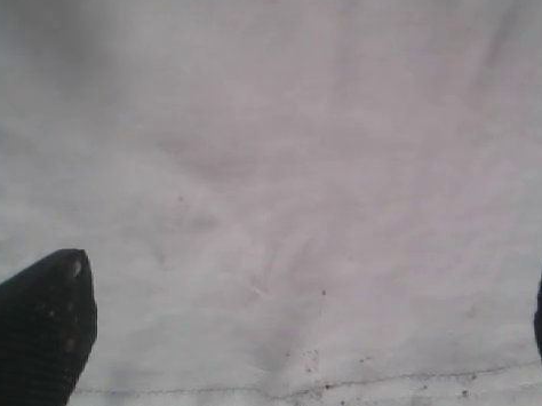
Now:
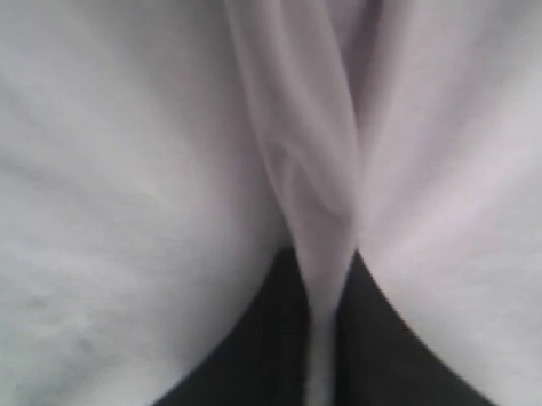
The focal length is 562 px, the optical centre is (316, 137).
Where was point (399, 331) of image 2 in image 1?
on the gripper
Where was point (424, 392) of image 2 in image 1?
on the gripper
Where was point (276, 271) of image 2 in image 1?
on the gripper
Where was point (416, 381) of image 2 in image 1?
on the gripper
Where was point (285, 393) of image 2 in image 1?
on the gripper
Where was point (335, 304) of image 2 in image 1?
on the gripper
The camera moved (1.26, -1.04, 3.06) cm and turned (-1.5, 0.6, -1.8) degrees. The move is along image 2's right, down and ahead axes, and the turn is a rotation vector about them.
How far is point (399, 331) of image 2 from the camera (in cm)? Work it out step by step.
Same point in image 1: it moves with the camera, so can't triangulate
Depth by eye ≈ 8.5 cm
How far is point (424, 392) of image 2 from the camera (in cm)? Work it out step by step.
Same point in image 1: it moves with the camera, so can't triangulate
Depth by eye ≈ 6.9 cm
